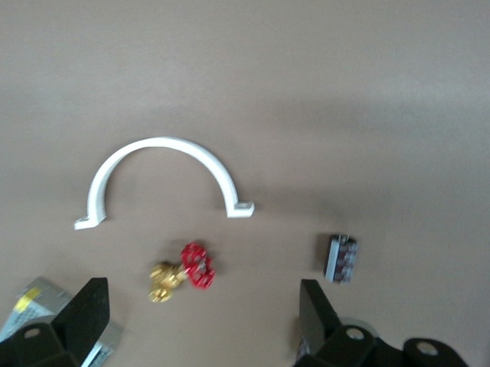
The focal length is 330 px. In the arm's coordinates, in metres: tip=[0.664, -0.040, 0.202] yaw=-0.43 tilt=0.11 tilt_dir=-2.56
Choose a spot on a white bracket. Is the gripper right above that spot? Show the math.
White bracket: pixel (237, 209)
Spot straight below the gripper: (224, 202)
Gap right in the picture ≈ 0.014 m
Gap up in the picture ≈ -0.008 m
Picture right, in the arm's axes = (cos(yaw), sin(yaw)) = (cos(-0.43), sin(-0.43)) = (0.909, -0.417)
Picture up, in the arm's axes = (-sin(yaw), cos(yaw)) = (0.417, 0.909)
Move = gap right * picture right + gap up * picture up = 0.014 * (0.909, -0.417) + (-0.008) * (0.417, 0.909) = (0.009, -0.013) m
Goal = tip + move = (0.664, -0.040) + (0.009, -0.013) = (0.673, -0.053) m
Length of the move = sqrt(0.009^2 + (-0.013)^2) = 0.016 m
Lined up (within 0.02 m)? 0.016 < 0.02, so yes
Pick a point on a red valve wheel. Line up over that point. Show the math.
Red valve wheel: pixel (197, 262)
Spot straight below the gripper: (224, 202)
Gap right in the picture ≈ -0.030 m
Gap up in the picture ≈ -0.064 m
Picture right, in the arm's axes = (cos(yaw), sin(yaw)) = (cos(-0.43), sin(-0.43)) = (0.909, -0.417)
Picture up, in the arm's axes = (-sin(yaw), cos(yaw)) = (0.417, 0.909)
Move = gap right * picture right + gap up * picture up = -0.030 * (0.909, -0.417) + (-0.064) * (0.417, 0.909) = (-0.054, -0.046) m
Goal = tip + move = (0.664, -0.040) + (-0.054, -0.046) = (0.610, -0.086) m
Length of the move = sqrt((-0.054)^2 + (-0.046)^2) = 0.071 m
Already lined up (within 0.02 m)? 0.071 >= 0.02, so no
